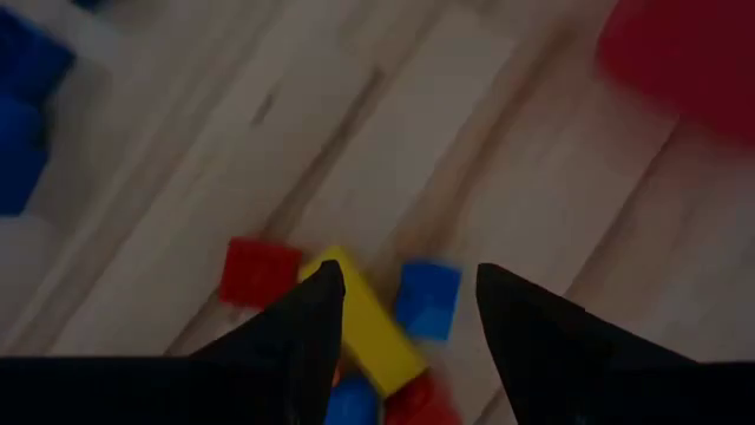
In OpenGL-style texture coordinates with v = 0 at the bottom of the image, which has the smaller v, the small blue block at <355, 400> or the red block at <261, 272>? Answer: the small blue block
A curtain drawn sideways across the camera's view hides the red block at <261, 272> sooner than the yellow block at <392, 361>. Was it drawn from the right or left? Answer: left
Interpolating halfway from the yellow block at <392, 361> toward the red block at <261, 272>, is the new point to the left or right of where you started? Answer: left
